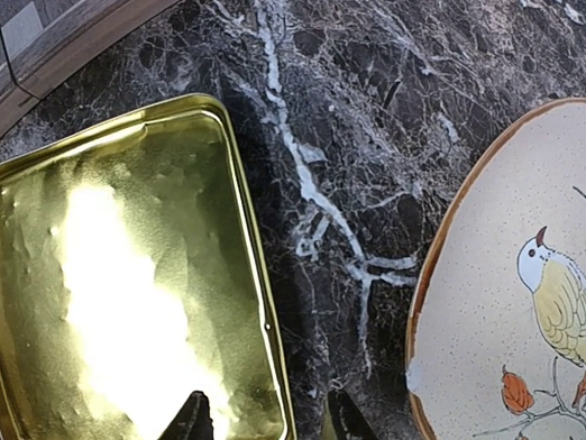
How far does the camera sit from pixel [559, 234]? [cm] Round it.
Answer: About 15 centimeters.
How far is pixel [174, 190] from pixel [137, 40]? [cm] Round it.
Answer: About 9 centimeters.
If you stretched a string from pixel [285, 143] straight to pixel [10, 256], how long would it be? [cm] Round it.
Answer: About 16 centimeters.
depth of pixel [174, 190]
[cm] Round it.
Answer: About 17 centimeters.
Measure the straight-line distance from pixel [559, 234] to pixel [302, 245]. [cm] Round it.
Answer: About 12 centimeters.
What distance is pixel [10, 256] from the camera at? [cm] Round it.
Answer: About 17 centimeters.
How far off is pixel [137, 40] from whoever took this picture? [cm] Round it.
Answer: About 19 centimeters.
